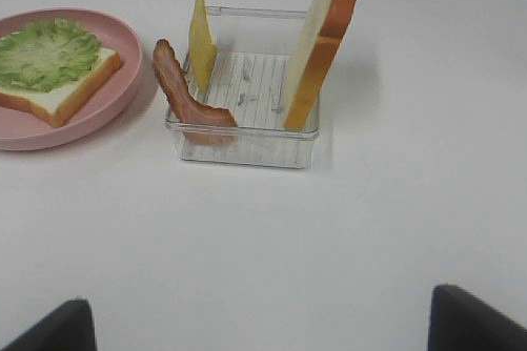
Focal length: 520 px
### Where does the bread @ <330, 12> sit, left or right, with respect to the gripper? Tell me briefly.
Right, that's it.

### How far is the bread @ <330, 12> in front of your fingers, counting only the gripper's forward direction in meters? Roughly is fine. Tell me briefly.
About 0.34 m along the axis.

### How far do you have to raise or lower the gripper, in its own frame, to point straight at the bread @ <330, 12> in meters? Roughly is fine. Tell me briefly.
0.06 m up in the wrist view.

